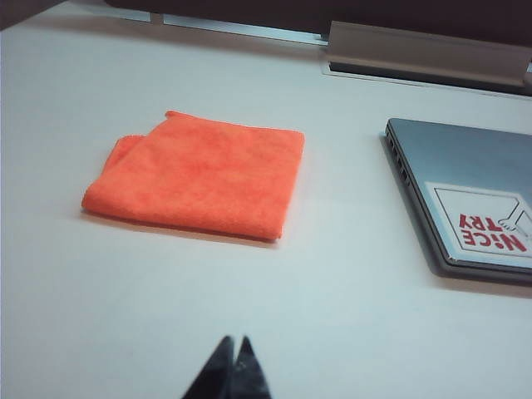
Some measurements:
<question>If crop_x is updated from the laptop's center x to the orange rag's center x, does the crop move toward the right or left?</question>
<answer>Left</answer>
<question>If I put my fingers on the left side of the orange rag, from the camera's view, are they between the orange rag and the laptop?</question>
<answer>No</answer>
